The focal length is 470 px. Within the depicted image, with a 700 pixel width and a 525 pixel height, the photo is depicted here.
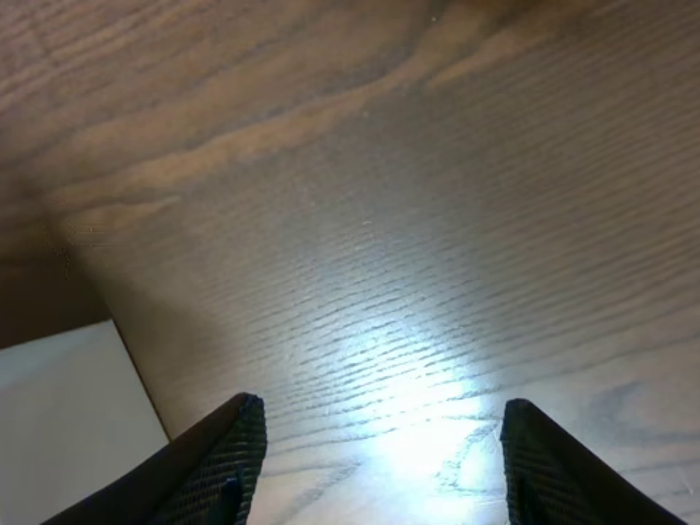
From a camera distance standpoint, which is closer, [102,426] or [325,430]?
[102,426]

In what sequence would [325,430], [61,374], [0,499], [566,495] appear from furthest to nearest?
[325,430] > [61,374] > [0,499] > [566,495]

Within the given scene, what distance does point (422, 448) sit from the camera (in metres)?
0.273

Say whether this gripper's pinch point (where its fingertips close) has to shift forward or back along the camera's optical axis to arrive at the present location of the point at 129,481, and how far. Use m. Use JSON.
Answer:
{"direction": "back", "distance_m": 0.028}

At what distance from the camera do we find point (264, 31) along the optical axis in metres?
0.224

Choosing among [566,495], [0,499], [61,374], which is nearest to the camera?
[566,495]

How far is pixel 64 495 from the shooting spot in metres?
0.220

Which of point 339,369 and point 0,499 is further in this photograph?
point 339,369

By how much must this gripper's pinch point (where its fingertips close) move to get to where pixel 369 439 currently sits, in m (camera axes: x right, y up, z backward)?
(0.006, -0.069, -0.182)

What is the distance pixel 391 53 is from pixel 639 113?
11.7cm

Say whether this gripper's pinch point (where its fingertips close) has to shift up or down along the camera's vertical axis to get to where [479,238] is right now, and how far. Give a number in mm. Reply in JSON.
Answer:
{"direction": "up", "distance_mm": 47}

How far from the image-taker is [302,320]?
0.861 feet

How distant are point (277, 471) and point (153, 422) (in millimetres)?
80

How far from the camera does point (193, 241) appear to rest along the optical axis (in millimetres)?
260

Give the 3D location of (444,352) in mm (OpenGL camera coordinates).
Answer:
(51, -49, -254)

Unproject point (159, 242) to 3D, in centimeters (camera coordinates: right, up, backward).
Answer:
(-10.3, 1.1, -26.3)

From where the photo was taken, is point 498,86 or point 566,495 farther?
point 498,86

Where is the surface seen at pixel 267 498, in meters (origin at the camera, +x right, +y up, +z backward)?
(-0.051, -0.148, -0.301)

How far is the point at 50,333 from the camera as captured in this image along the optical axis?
29.2cm

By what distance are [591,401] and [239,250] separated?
206 millimetres

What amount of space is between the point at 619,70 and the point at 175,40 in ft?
0.680

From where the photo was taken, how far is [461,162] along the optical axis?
0.739 ft

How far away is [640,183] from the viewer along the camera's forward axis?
0.701ft

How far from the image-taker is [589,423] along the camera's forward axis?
0.825 ft

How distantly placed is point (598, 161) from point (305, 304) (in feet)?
0.536

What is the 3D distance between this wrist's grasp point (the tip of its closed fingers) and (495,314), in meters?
0.164
